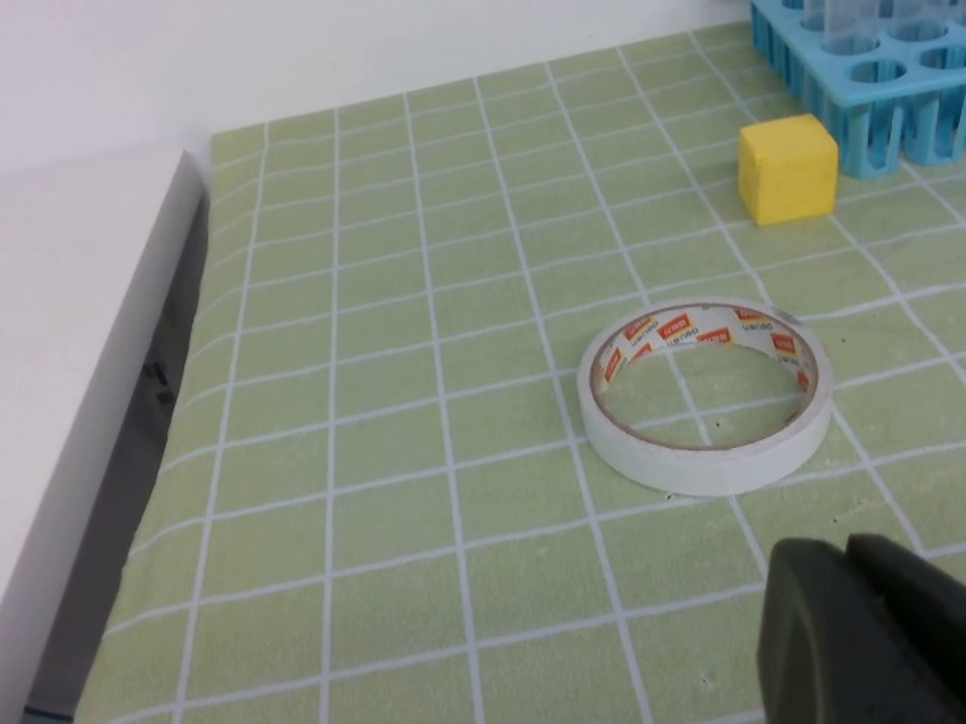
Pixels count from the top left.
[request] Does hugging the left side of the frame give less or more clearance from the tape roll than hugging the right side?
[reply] More
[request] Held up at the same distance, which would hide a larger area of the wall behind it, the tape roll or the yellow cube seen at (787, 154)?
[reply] The tape roll
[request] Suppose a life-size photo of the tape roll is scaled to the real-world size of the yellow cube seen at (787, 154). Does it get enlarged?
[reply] No
